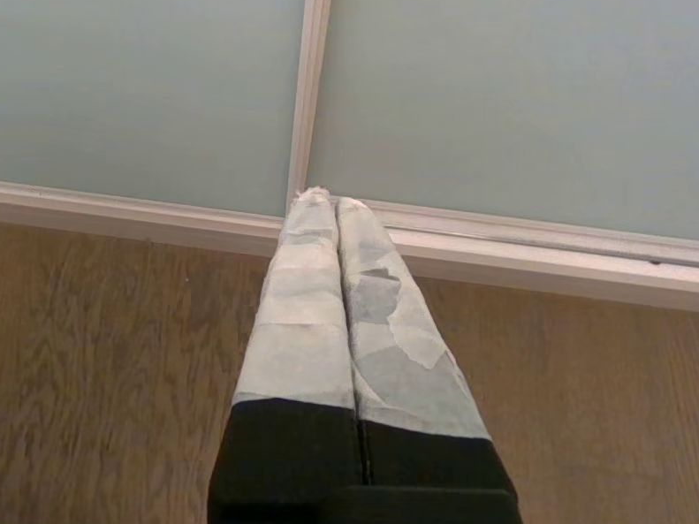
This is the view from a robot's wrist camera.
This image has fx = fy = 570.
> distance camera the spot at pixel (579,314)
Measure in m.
0.767
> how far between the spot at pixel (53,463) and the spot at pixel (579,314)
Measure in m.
0.656
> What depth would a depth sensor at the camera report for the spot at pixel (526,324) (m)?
0.750
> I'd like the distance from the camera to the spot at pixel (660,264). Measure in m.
0.787
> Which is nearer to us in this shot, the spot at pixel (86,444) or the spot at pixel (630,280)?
spot at pixel (86,444)
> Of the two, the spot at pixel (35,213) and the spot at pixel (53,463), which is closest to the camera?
spot at pixel (53,463)
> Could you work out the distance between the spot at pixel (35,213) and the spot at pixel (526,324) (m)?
0.645
